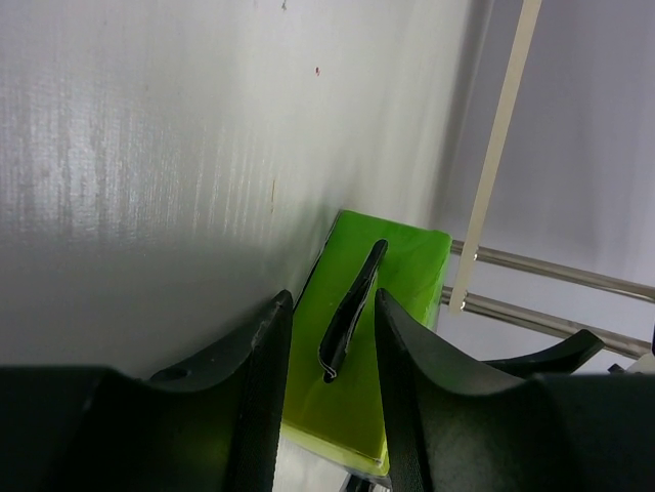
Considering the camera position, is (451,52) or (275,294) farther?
(451,52)

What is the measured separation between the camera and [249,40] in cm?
9.8

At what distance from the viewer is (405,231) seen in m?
0.178

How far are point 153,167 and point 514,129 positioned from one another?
0.698 m

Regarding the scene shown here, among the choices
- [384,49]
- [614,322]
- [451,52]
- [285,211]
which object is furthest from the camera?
[614,322]

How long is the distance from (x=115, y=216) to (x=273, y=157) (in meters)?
0.058

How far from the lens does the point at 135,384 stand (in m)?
0.040

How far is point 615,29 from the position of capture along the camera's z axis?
59.0 centimetres

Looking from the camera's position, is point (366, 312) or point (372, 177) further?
point (372, 177)

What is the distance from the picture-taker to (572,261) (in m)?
0.682

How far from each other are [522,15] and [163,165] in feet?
1.338

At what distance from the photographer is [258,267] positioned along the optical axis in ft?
0.429

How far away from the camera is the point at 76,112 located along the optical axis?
6.3 cm

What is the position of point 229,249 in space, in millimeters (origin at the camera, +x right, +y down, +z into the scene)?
(-29, 1, 113)

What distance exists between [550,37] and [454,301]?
0.447 m

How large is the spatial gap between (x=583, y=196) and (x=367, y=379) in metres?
0.662

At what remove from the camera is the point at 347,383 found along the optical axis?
0.145 metres

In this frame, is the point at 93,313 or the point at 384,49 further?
the point at 384,49

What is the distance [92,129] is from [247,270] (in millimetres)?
66

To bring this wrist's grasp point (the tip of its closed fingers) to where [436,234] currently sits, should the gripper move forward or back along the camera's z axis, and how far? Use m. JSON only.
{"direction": "forward", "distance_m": 0.026}

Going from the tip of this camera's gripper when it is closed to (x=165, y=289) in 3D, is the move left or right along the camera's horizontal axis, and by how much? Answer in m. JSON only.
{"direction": "left", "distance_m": 0.037}

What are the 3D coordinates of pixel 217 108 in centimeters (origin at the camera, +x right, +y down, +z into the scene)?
(-2.7, -3.3, 9.4)

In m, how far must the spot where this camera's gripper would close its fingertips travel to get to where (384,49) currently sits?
0.126

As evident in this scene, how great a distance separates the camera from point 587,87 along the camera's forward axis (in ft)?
2.025

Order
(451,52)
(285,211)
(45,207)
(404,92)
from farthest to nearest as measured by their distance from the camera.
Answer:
(451,52)
(404,92)
(285,211)
(45,207)

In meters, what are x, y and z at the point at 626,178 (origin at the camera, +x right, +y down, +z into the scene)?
(0.468, -0.110, 0.633)

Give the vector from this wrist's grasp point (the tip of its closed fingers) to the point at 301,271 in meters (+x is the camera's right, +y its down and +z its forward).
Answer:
(-0.011, -0.009, 0.016)
